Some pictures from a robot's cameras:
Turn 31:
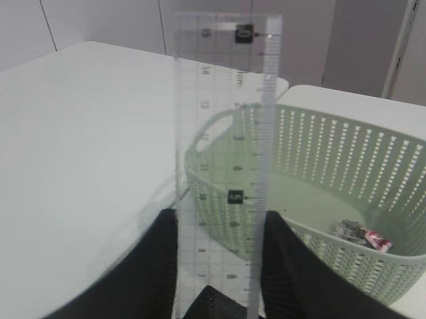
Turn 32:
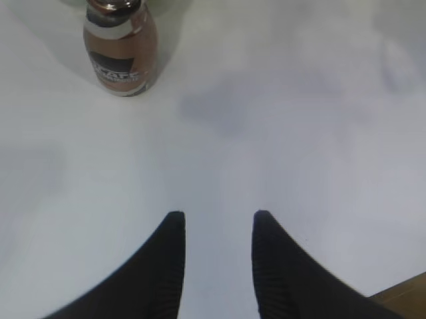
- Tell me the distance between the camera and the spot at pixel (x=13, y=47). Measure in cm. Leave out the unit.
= 32
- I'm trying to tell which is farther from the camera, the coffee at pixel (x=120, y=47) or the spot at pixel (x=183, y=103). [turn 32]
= spot at pixel (x=183, y=103)
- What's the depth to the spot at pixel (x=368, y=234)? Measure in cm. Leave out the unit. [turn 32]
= 36
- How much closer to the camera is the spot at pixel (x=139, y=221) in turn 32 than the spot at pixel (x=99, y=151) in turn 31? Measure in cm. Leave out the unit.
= 16
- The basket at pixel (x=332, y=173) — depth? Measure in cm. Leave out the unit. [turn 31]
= 37
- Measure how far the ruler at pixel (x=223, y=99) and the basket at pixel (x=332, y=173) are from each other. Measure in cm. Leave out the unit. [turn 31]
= 30
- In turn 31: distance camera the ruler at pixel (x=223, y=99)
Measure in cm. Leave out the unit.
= 10
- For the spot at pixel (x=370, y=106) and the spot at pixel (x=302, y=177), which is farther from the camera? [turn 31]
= spot at pixel (x=370, y=106)
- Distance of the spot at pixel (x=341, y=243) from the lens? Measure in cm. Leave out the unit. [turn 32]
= 35
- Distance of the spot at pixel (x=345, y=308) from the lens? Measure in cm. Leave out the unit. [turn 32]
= 6
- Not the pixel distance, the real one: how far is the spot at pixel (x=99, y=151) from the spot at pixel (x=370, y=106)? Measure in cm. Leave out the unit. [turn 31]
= 43
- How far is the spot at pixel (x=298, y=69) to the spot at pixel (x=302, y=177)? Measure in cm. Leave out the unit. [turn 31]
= 138
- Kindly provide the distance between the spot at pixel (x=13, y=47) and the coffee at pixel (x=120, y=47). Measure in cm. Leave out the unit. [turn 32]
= 15
